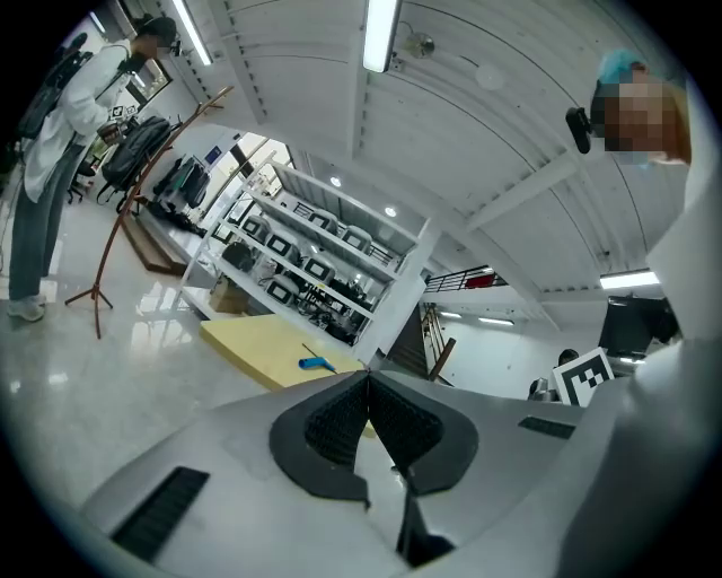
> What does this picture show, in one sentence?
A fisheye view past a gripper's dark jaws shows a bright indoor workspace with a yellow tabletop, white shelving, a coat stand and two people.
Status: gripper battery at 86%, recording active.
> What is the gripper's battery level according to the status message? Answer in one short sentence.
The gripper's battery is at 86%.
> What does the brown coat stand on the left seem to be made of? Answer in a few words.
It looks like wood.
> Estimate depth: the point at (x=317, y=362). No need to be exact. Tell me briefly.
The depth of the point at (x=317, y=362) is 59 cm.
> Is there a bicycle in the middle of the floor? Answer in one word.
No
